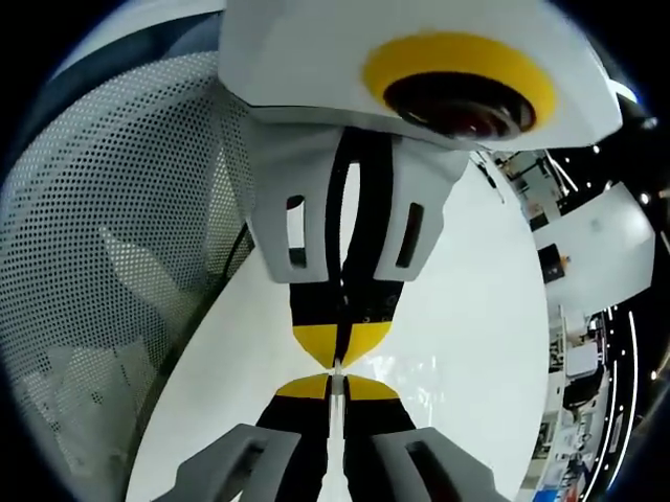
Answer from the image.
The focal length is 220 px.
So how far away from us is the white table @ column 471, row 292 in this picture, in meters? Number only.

0.349

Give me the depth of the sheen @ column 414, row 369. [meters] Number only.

0.234

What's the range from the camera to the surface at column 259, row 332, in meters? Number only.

0.176

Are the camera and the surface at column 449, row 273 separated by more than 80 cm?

No

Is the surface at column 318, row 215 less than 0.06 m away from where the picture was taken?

No

